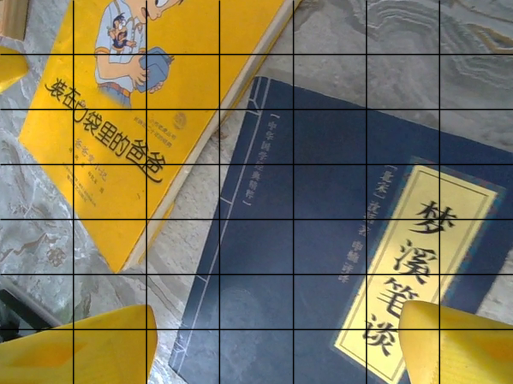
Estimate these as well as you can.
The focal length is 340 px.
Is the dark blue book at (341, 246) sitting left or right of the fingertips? Right.
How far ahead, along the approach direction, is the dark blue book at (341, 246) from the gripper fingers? Around 6.2 centimeters.
